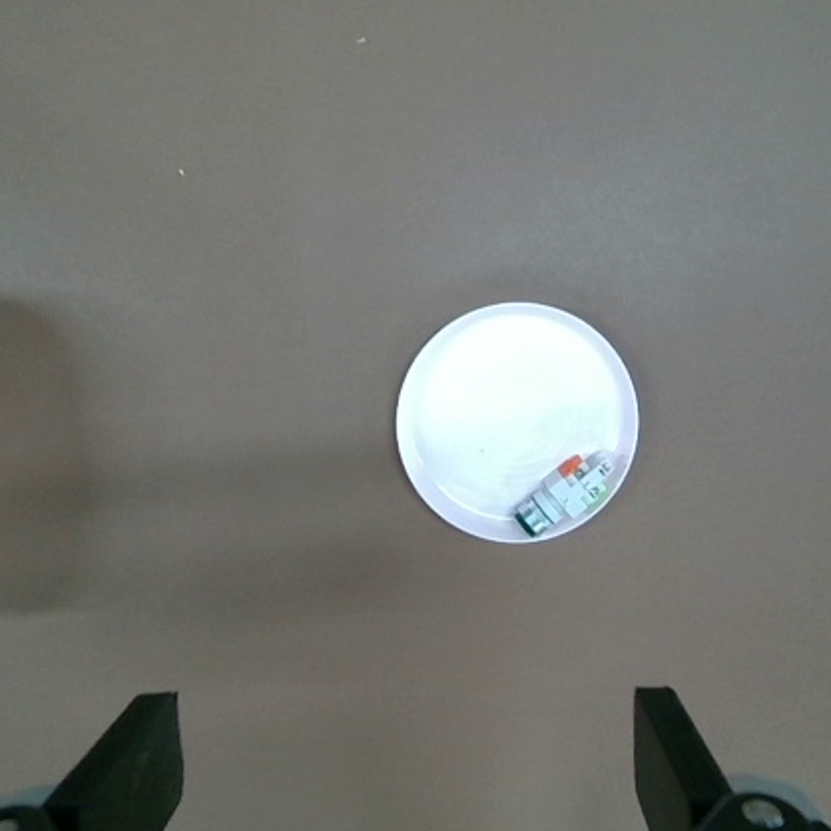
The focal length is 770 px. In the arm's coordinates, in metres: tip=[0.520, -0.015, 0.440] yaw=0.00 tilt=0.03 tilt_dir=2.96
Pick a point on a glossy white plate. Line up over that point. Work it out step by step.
Glossy white plate: pixel (483, 421)
Spot straight below the gripper: (456, 437)
Gap right in the picture ≈ 0.022 m
Gap up in the picture ≈ 0.012 m
Picture right, in the arm's axes = (cos(yaw), sin(yaw)) = (cos(0.00), sin(0.00)) = (1.000, 0.000)
Picture up, in the arm's axes = (-sin(yaw), cos(yaw)) = (0.000, 1.000)
Move = gap right × picture right + gap up × picture up = 0.022 × (1.000, 0.000) + 0.012 × (0.000, 1.000) = (0.022, 0.012) m
New position = tip + move = (0.520, -0.015) + (0.022, 0.012) = (0.542, -0.003) m
Distance to move = √(0.022² + 0.012²) = 0.025 m
Lined up to begin with (within 0.02 m)? 0.025 ≥ 0.02, so no
